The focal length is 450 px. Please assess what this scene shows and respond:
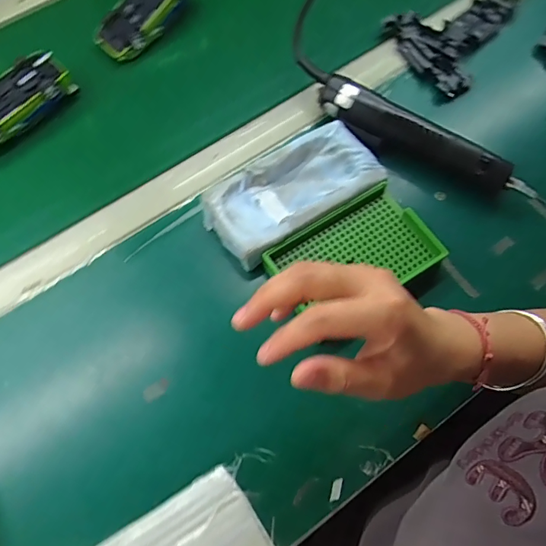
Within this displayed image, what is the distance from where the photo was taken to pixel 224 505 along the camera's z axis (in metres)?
0.34

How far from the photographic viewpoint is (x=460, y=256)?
42.2 cm

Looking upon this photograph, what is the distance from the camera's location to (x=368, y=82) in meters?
0.53

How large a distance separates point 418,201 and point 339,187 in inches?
3.35

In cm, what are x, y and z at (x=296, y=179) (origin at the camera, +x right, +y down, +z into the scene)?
(2.3, -8.9, 43.4)

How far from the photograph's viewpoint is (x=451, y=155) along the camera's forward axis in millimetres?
438

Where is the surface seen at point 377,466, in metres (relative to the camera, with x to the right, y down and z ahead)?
(0.082, 0.153, 0.354)

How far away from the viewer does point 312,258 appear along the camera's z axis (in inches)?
16.14

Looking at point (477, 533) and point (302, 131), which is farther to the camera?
point (302, 131)

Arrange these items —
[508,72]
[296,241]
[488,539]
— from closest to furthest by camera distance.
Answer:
1. [488,539]
2. [296,241]
3. [508,72]

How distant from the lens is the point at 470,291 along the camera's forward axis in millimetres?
406

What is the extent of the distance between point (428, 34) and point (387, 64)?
53 mm

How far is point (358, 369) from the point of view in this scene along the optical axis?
0.760 ft

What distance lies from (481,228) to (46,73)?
0.47 m

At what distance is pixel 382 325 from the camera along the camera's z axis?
228mm

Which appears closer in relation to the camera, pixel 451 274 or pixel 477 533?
pixel 477 533

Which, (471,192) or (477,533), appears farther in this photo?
(471,192)

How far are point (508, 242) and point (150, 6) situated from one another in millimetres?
454

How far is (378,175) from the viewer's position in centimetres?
42.4

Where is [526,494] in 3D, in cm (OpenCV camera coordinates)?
(13.0, 11.4, 23.1)

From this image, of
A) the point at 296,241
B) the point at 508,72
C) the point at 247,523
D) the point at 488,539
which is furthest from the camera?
the point at 508,72

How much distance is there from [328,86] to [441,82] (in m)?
0.12

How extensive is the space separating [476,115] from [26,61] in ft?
2.27
